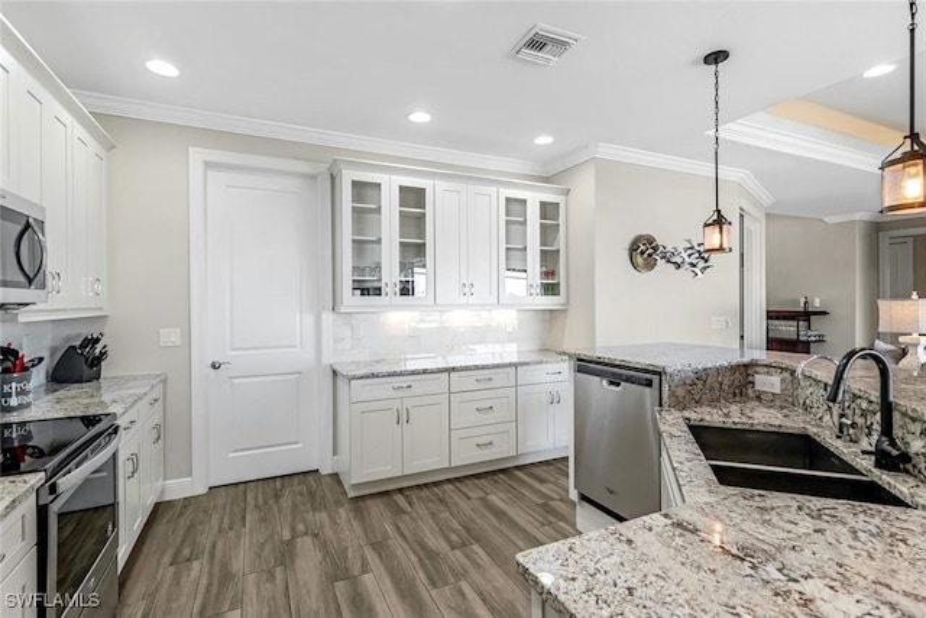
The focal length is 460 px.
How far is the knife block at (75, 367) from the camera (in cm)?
267.4
